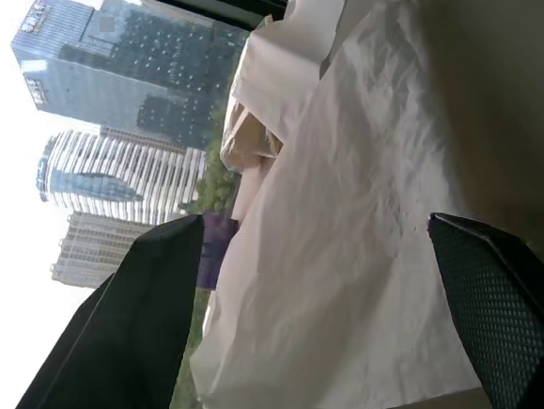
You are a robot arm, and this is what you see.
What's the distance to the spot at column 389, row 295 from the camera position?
about 0.120 m
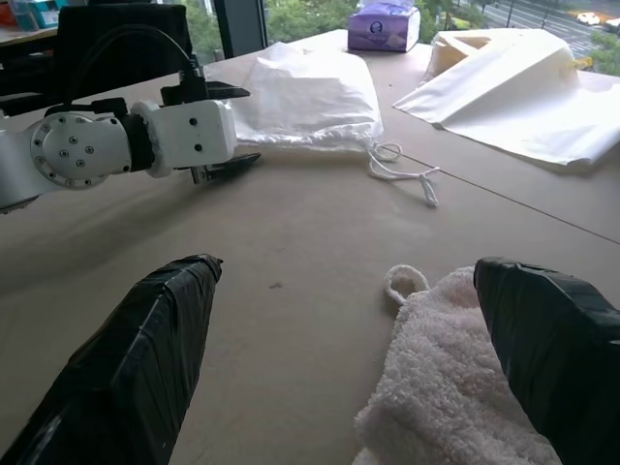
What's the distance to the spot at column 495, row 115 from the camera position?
about 0.414 m
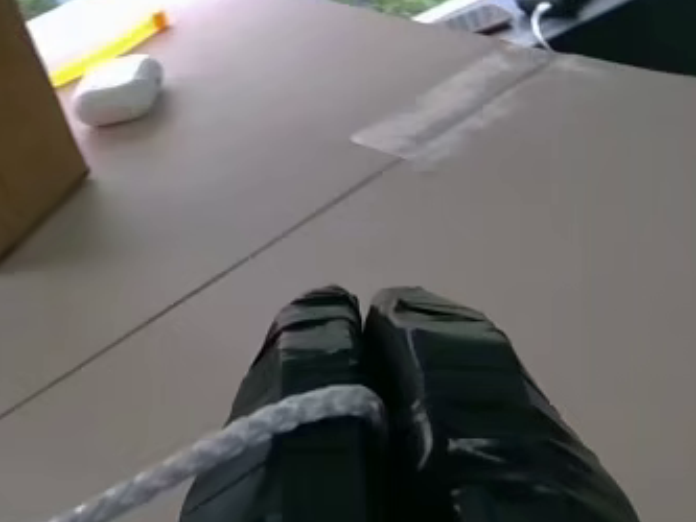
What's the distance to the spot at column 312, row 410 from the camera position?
about 0.064 m
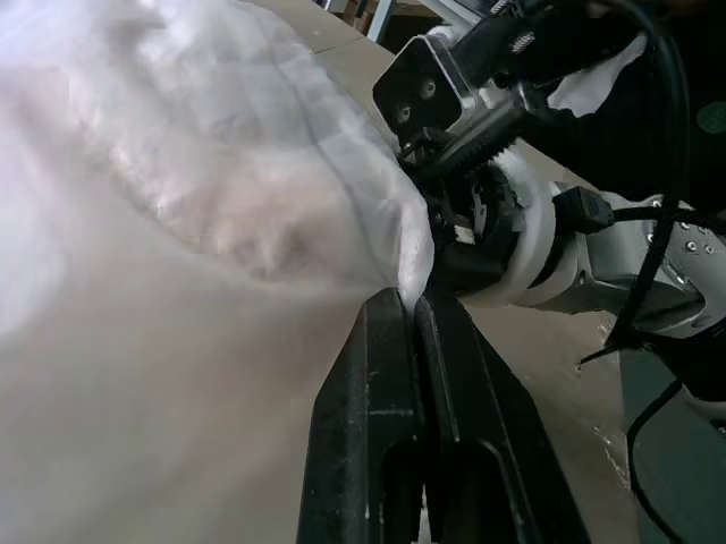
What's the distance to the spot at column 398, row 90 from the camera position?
about 0.167 m
